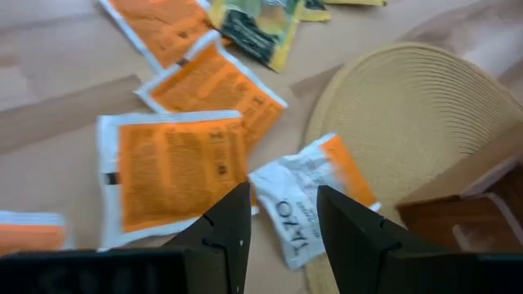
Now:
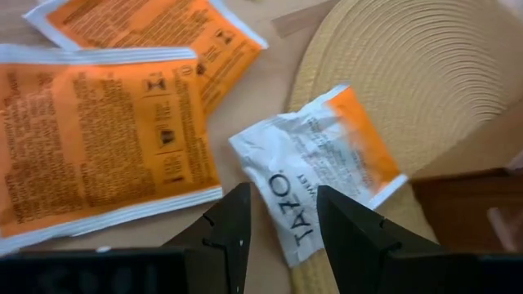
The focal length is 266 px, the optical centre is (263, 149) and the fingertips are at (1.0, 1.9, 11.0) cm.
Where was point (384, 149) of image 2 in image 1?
[364, 182]
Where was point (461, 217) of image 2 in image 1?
[435, 233]
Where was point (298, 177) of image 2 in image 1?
[297, 203]
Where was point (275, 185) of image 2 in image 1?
[280, 209]
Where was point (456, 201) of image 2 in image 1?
[430, 220]
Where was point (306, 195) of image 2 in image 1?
[303, 217]
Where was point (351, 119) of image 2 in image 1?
[338, 159]
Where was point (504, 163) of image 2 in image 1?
[460, 191]
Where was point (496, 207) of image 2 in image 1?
[459, 224]
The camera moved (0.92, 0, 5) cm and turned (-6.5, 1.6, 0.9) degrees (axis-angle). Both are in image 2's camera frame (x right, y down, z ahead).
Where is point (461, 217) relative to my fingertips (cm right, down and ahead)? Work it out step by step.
Same point in image 1: (435, 233)
Lens distortion: small
Corrected for the turn = (435, 233) rotated by (6.5, -1.6, -0.9) degrees = (421, 197)
Parallax in x = 421 - 461 = -40 px
Pixels from centre = 421 - 263 = 158 px
Depth = (focal length × move right - pixels from centre × move ahead) / parallax = (266 × 0.92 - 158 × 5) / (-40) = (244.72 - 790) / (-40) = -545.28 / (-40) = 13.6 cm
Right of the camera ≈ 10.3 cm
Down from the camera ≈ 3.5 cm
From the fingertips = (right, down, depth) - fingertips = (10.3, 3.5, 13.6) - (1.0, 1.9, 11.0) = (9.3, 1.6, 2.6) cm
Between the fingers? no
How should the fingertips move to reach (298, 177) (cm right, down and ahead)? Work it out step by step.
Same point in image 1: (297, 203)
Lens distortion: small
Corrected for the turn = (297, 203) rotated by (6.5, -1.6, -0.9) degrees = (290, 172)
Parallax in x = 290 - 298 = -8 px, too small to triangulate
Depth by eye ≈ 11.8 cm
Right of the camera = (x - centre x) × depth / focal length = (298 - 263) × 11.8 / 266 = 1.6 cm
Down from the camera = (y - centre y) × depth / focal length = (177 - 149) × 11.8 / 266 = 1.2 cm
From the fingertips = (right, down, depth) - fingertips = (1.6, 1.2, 11.8) - (1.0, 1.9, 11.0) = (0.6, -0.7, 0.8) cm
Between the fingers? maybe
